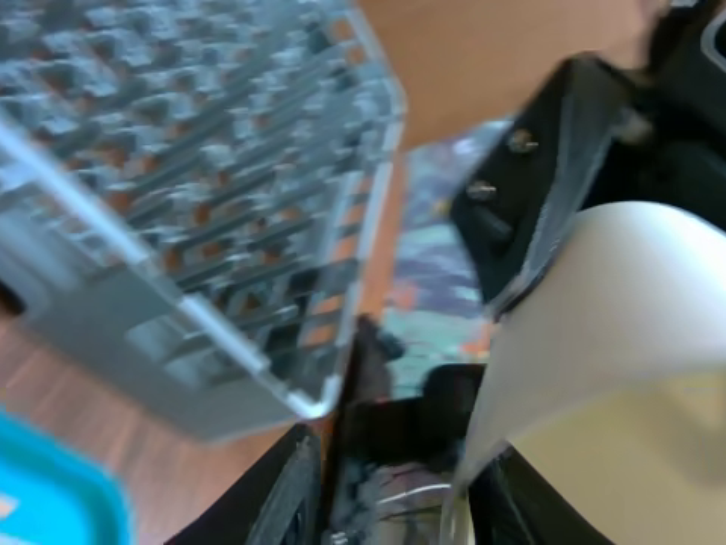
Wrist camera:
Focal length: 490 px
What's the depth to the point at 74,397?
0.300 meters.
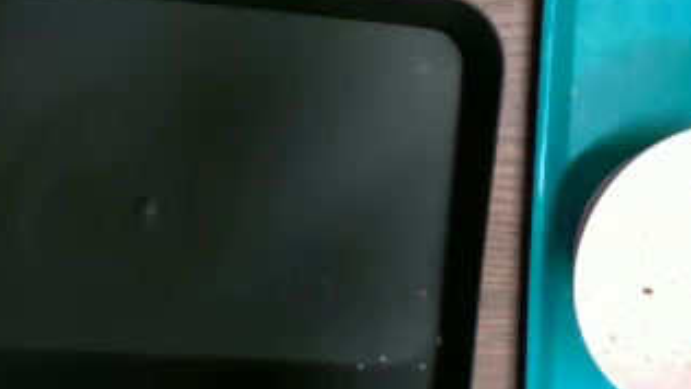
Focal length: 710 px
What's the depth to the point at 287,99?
0.296 meters.
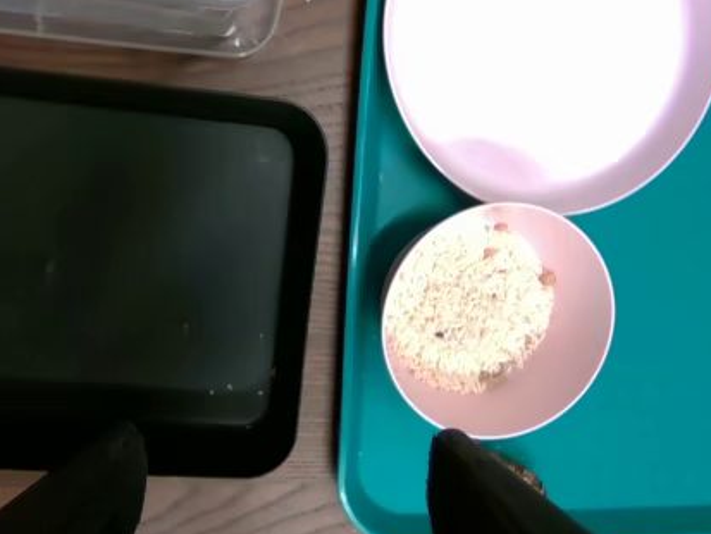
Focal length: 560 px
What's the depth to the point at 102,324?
0.285 meters.
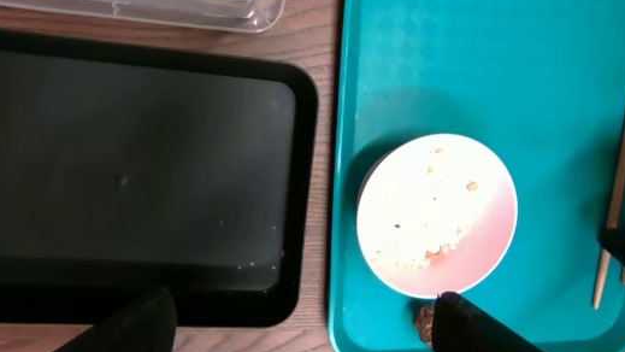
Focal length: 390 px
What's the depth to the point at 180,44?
0.279 meters.
